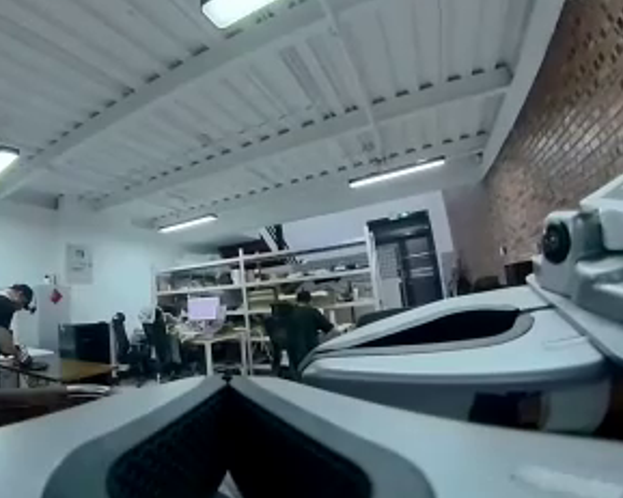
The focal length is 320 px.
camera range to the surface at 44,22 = 1.35 m
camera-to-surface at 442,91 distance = 3.08 m
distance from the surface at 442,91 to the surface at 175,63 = 2.56 m
